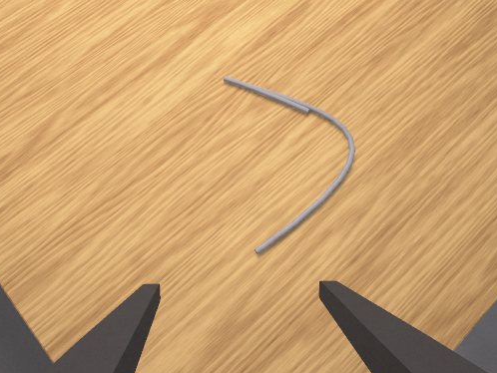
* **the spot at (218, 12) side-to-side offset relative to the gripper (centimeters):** left 0.8
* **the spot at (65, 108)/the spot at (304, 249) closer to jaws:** spot at (304, 249)
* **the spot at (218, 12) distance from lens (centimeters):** 30.0
